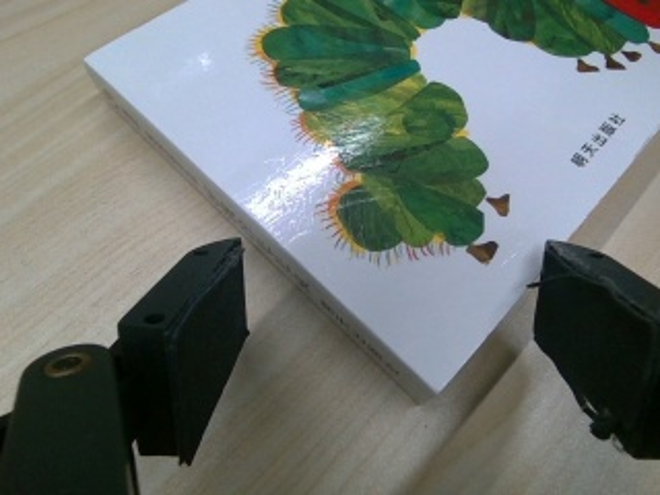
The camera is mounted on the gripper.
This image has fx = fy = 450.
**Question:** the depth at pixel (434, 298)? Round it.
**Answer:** 0.10 meters or so.

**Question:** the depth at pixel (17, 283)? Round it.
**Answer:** 0.12 meters or so.

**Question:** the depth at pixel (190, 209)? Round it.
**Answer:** 0.13 meters or so.

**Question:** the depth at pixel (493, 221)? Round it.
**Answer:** 0.10 meters or so.

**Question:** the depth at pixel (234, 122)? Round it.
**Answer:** 0.12 meters or so.

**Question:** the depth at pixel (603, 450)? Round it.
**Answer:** 0.10 meters or so.

